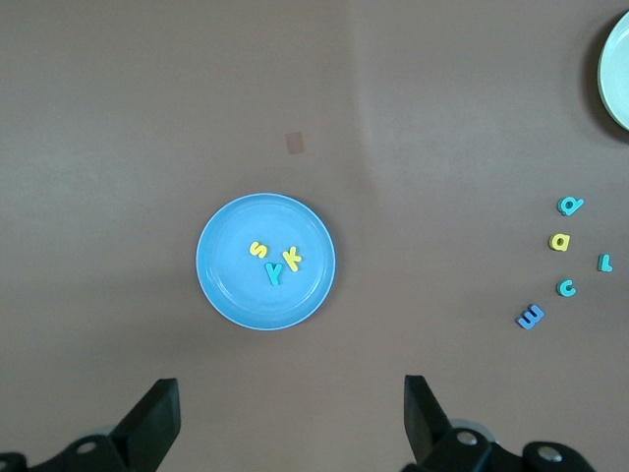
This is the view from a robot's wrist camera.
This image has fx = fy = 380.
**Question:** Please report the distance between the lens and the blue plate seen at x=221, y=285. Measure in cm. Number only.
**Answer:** 55.7

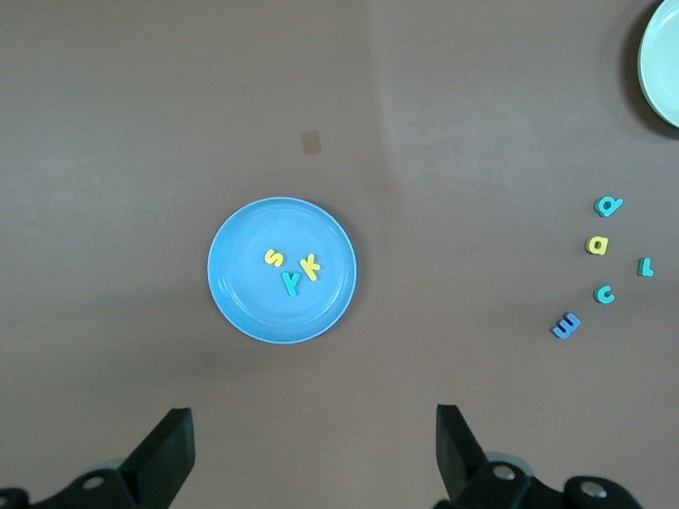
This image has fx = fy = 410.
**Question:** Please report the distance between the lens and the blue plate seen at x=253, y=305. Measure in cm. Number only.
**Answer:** 56.8

